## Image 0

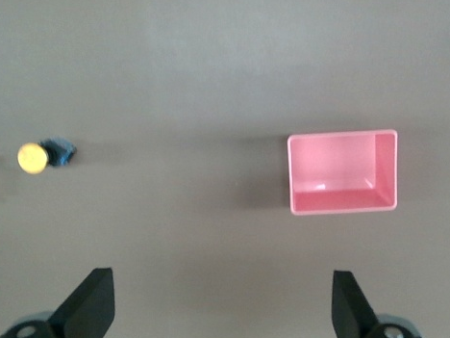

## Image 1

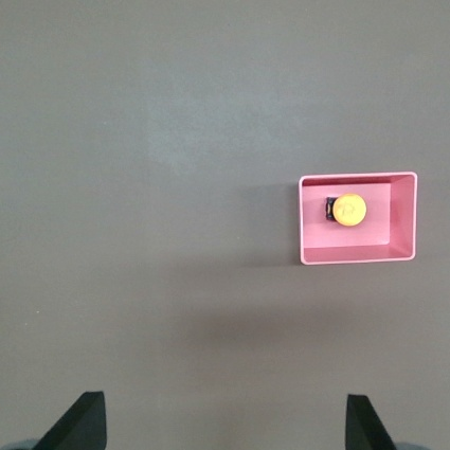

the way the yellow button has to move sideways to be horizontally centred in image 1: left.
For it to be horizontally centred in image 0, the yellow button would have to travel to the right.
